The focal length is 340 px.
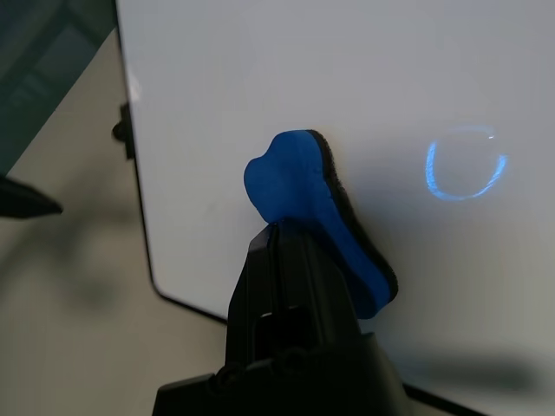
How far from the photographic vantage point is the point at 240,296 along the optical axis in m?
0.09

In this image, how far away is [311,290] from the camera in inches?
3.07

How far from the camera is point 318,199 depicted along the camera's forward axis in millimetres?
115

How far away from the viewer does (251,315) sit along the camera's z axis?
80 mm

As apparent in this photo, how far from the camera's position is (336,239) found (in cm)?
11.3

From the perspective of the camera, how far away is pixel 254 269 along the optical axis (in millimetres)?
93

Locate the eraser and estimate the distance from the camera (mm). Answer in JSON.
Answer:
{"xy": [316, 217], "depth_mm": 116}
